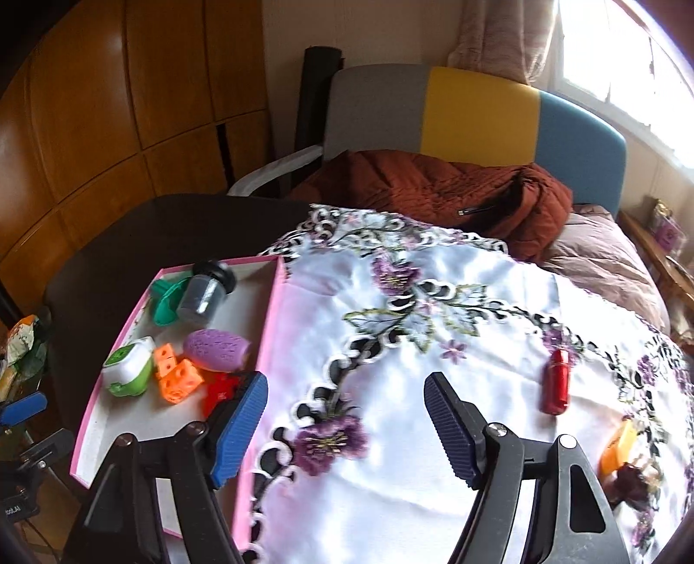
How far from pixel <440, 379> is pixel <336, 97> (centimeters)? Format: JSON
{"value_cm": 106.0}
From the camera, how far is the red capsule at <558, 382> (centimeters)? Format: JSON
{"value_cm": 19.3}
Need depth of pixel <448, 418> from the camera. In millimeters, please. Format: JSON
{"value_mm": 84}
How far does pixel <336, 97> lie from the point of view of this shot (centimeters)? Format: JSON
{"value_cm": 78.4}
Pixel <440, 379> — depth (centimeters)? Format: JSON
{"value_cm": 10.0}
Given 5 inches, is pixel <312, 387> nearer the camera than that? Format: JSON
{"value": false}
